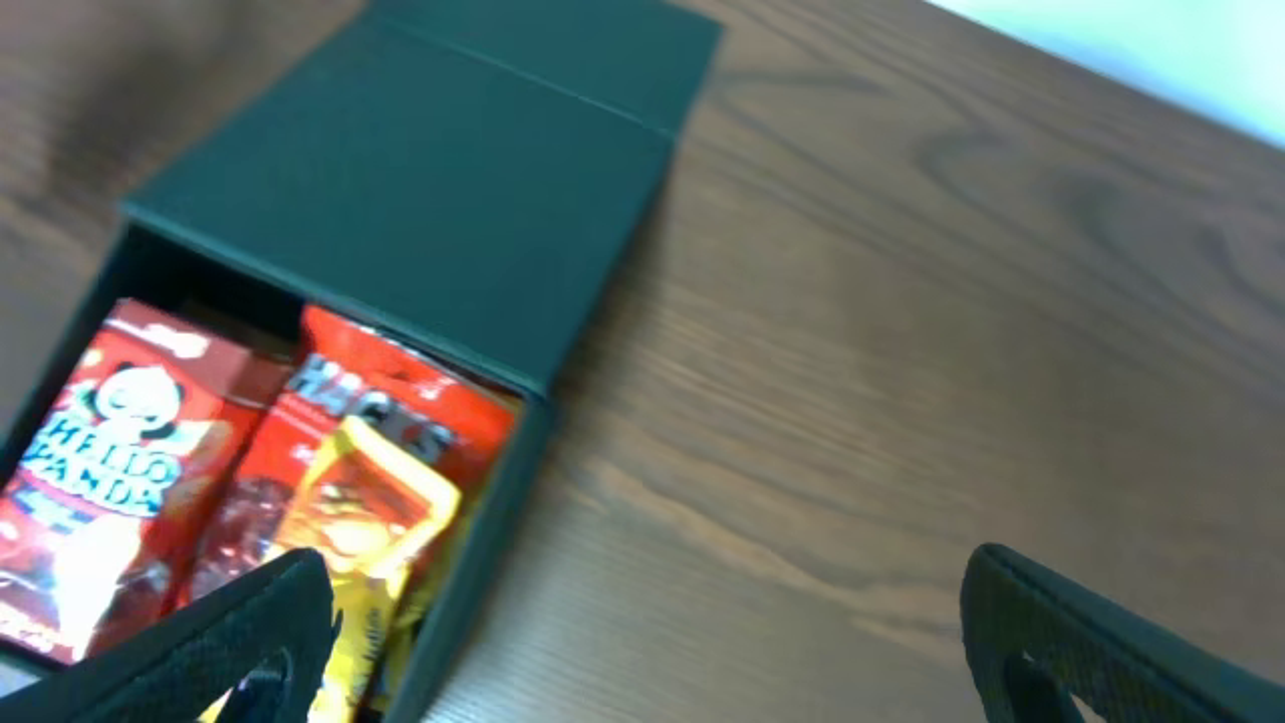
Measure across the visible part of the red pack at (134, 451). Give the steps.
Actual span ≈ 13.9 cm
Endpoints: (35, 650), (197, 327)
Span in the image = √((197 - 35)² + (650 - 327)²) = 361 px
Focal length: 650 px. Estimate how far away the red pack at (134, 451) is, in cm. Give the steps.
Distance = focal length · actual span / span in the image = 650 · 13.9 / 361 = 25.0 cm
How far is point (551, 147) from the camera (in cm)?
34.6
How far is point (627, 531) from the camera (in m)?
0.343
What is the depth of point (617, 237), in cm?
32.2
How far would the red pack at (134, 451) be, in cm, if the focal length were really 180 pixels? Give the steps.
Distance = focal length · actual span / span in the image = 180 · 13.9 / 361 = 6.9 cm
